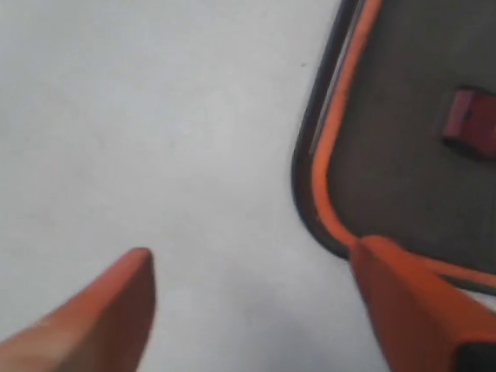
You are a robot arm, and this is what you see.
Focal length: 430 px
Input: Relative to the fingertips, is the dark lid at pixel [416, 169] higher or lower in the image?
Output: In the image, the dark lid at pixel [416, 169] appears higher than the fingertips.
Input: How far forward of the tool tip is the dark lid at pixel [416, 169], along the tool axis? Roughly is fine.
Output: It's 9 centimetres.
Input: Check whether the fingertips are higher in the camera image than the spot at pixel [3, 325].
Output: Yes.
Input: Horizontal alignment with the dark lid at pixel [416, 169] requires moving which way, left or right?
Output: Should be right.
